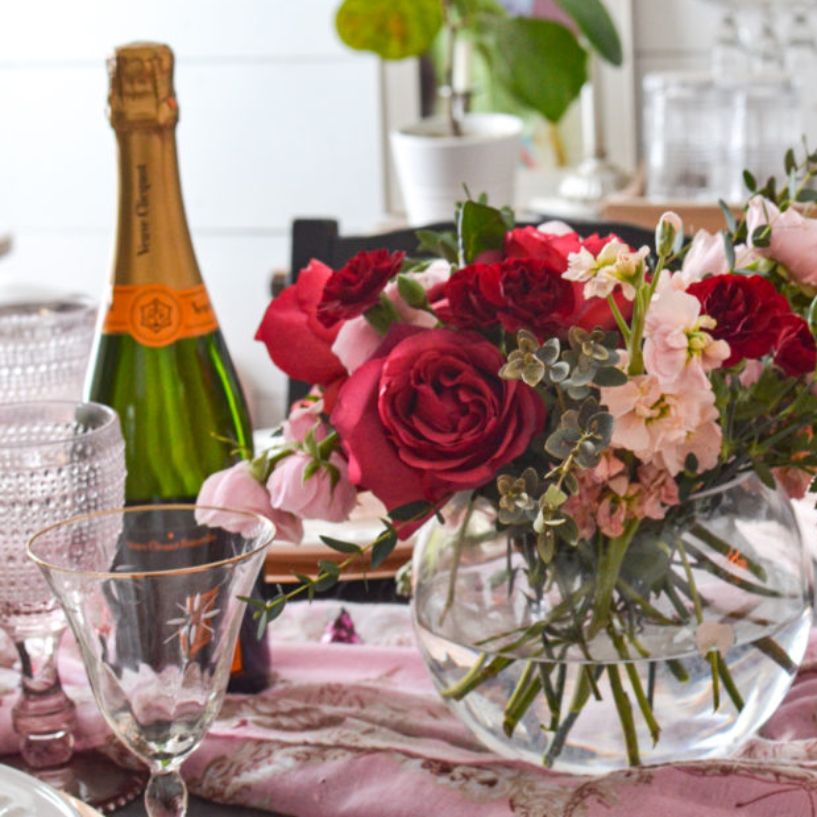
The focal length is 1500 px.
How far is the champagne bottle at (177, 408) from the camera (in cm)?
87.8
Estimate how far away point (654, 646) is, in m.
0.635
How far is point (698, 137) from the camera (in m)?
2.145
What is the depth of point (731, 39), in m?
2.527
